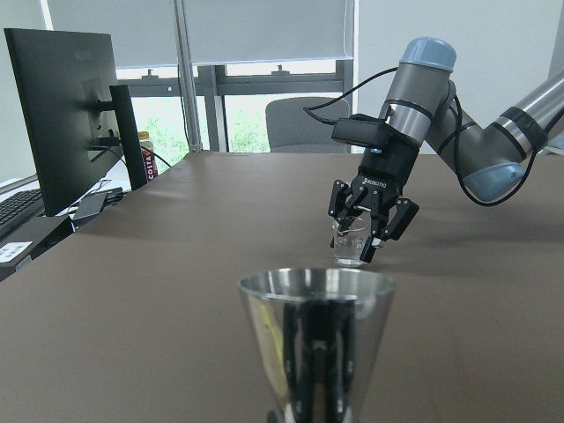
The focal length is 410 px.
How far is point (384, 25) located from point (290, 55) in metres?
0.518

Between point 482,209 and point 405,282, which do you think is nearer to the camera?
point 405,282

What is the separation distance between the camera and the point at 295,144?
7.317ft

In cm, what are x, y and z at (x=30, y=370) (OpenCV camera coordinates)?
(-26.5, 16.5, 42.9)

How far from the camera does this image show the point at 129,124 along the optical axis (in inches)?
36.94

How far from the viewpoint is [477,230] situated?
69.3 centimetres

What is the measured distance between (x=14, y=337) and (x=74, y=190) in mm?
396

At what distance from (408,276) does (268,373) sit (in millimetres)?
487

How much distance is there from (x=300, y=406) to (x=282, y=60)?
233.4 centimetres

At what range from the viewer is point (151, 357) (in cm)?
44.1

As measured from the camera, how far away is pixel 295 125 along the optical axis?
2.191 meters

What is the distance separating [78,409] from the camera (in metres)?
0.380

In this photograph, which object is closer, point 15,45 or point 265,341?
point 265,341

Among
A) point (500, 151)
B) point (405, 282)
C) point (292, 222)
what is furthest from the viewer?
point (292, 222)

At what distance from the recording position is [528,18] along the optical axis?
6.224 ft

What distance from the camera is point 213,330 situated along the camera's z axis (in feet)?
1.576

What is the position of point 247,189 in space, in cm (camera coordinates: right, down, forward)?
(-8.0, -5.6, 93.1)

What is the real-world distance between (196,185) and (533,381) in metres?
0.765

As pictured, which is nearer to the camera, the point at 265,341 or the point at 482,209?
the point at 265,341

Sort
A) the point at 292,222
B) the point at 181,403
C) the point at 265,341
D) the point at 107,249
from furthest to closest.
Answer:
the point at 292,222
the point at 107,249
the point at 181,403
the point at 265,341

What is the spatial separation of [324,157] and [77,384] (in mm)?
873

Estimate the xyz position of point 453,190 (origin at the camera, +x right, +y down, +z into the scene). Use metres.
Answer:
(0.363, -0.049, 0.870)

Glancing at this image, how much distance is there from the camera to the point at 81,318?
509mm
